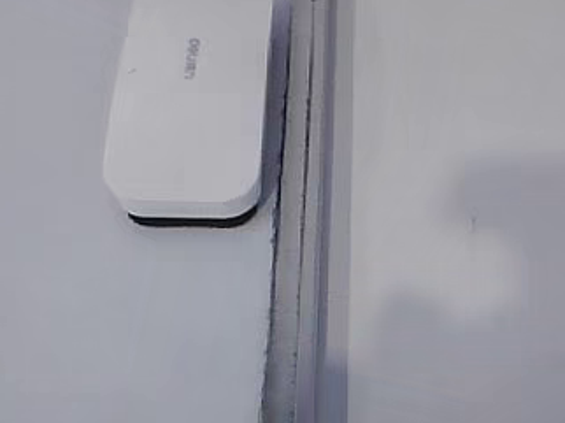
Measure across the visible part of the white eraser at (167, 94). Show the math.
Physical size ≈ 6.3 cm
Edge pixels: (114, 91), (266, 102)
Size in pixels = sqrt((266 - 114)^2 + (102 - 91)^2) = 152 px
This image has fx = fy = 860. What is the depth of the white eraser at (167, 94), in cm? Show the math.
Distance from the camera = focal length * physical size / size in pixels = 860 * 6.3 / 152 = 35.6 cm
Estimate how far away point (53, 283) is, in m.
0.35
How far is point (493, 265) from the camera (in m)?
0.36
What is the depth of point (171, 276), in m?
0.35
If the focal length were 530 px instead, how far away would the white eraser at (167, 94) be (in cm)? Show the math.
Distance from the camera = focal length * physical size / size in pixels = 530 * 6.3 / 152 = 22.0 cm
